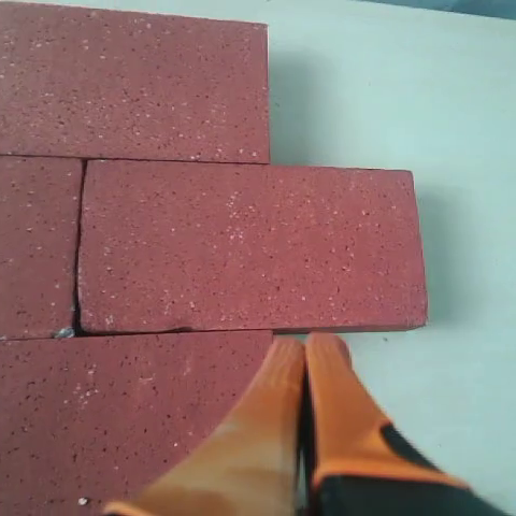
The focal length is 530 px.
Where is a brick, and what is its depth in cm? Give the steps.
Pixel: (198, 246)
Opposite edges: (81, 246), (420, 246)
Apparent size = 420 - 81 = 339 px
Physical size ≈ 23.3 cm
Distance from the camera = focal length × physical size / apparent size = 530 × 23.3 / 339 = 36.4 cm
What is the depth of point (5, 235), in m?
0.341
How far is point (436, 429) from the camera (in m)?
0.405
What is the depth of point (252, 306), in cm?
35.4
